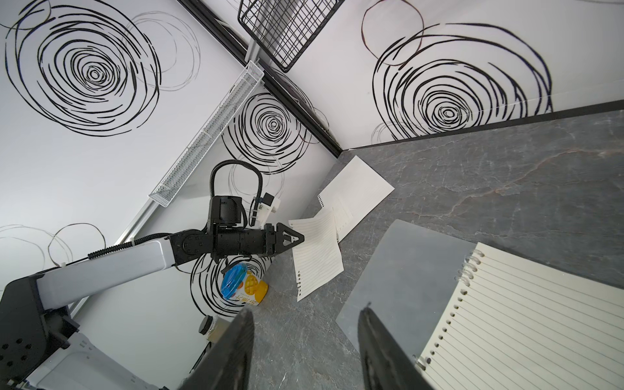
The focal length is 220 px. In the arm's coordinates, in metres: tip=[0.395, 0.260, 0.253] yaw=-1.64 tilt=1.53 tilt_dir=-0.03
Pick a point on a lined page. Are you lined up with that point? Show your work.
Lined page: pixel (529, 329)
Going straight down, the gripper lands: below the picture
Error right in the picture ≈ 0.073 m
Error up in the picture ≈ 0.066 m
Picture right, in the arm's axes = (cos(yaw), sin(yaw)) = (cos(-1.64), sin(-1.64)) = (-0.069, -0.998)
Picture up, in the arm's axes = (-sin(yaw), cos(yaw)) = (0.998, -0.069)
Move = error right × picture right + error up × picture up = 0.073 × (-0.069, -0.998) + 0.066 × (0.998, -0.069) = (0.061, -0.077) m
Target = tip + move = (0.395, 0.260) + (0.061, -0.077) = (0.456, 0.183) m
Distance to move = √(0.061² + (-0.077)²) = 0.098 m
Lined up (within 0.02 m)? 0.098 ≥ 0.02, so no
